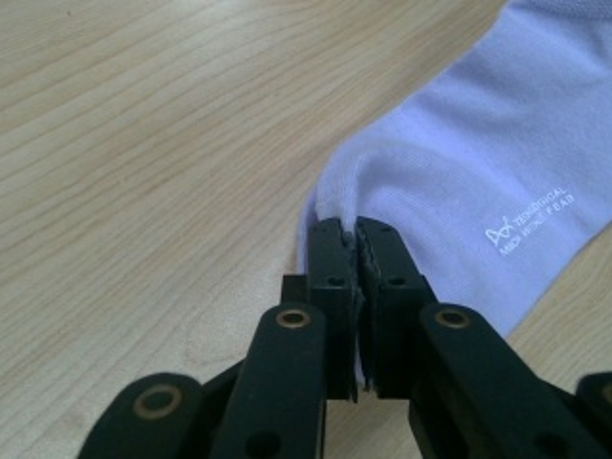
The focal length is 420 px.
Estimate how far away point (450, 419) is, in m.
0.064
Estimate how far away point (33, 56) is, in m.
0.170
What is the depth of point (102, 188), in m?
0.148
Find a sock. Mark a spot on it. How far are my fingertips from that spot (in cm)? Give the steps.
Where the fingertips would meet: pixel (343, 237), depth ≈ 11.2 cm
Sock: pixel (502, 167), depth ≈ 15.1 cm
Forward = object depth - fingertip depth = 15.1 - 11.2 = 3.9 cm
Right of the fingertips ≈ 6.2 cm
Down from the fingertips ≈ -2.5 cm
Straight-line distance = √(forward² + right² + down²) = √(3.9² + 6.2² + (-2.5)²) = 7.7 cm
